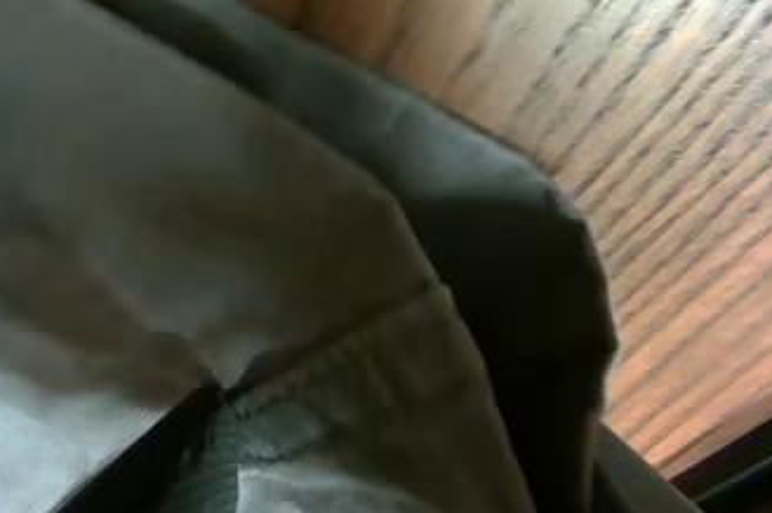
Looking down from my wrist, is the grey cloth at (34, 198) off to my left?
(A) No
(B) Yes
B
